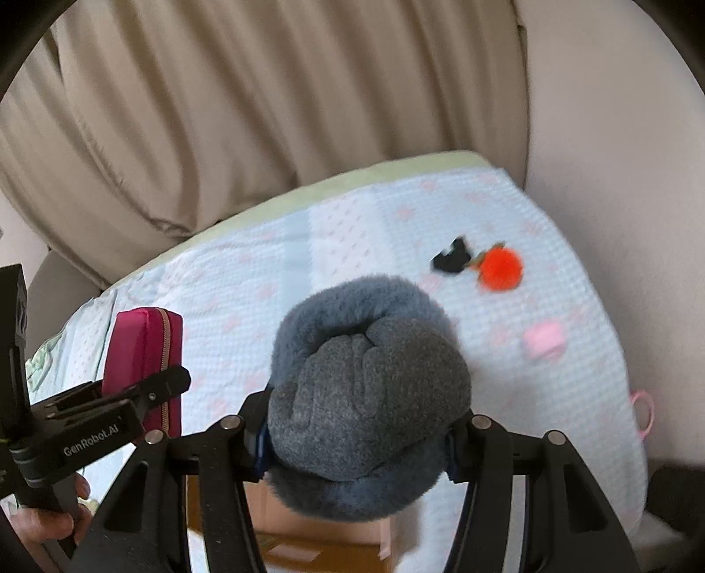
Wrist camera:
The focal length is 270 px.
Q: How far away does the orange pompom sit from the point where this was shot, in metres? Number only. It may not be in the frame, in which case answer "N/A".
A: 0.401
